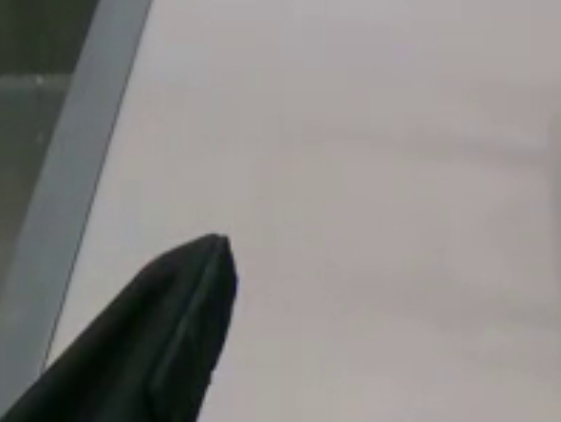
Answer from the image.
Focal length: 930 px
Prompt: What's the straight distance from pixel (306, 243) over to pixel (101, 192), in cm? Tell me briefly.
Response: Just about 8.8 centimetres.

Prompt: How far away from the viewer does pixel (101, 192) sit, in cm? Tell me briefly.
Response: 39.5 centimetres, roughly.

Prompt: How far off is pixel (400, 300) from whoever took this picture, in cm? Tell me briefly.
Response: Maybe 33.1 centimetres.

Prompt: the camera and pixel (306, 243) more than 30 centimetres apart?
Response: yep

Prompt: If I drew a straight line from pixel (326, 72) to pixel (400, 300), how long would it be, in cm? Tell me briefly.
Response: They're about 12.6 centimetres apart.

Prompt: Taking 82 centimetres as the threshold, is pixel (445, 255) beyond it from the camera?
Response: nope

